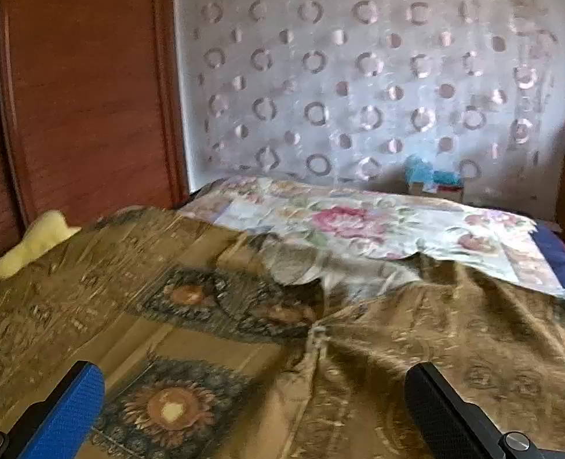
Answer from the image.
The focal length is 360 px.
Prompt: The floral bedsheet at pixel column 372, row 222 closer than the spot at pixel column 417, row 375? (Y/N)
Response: N

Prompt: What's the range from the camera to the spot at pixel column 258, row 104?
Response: Roughly 207.9 centimeters

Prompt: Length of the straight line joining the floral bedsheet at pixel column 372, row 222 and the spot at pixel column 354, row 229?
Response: Roughly 9.6 centimeters

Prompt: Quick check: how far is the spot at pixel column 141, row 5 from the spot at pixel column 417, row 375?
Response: Roughly 135.1 centimeters

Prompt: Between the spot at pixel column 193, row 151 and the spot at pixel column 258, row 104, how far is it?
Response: Roughly 55.8 centimeters

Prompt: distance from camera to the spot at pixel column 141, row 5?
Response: Roughly 102.0 centimeters

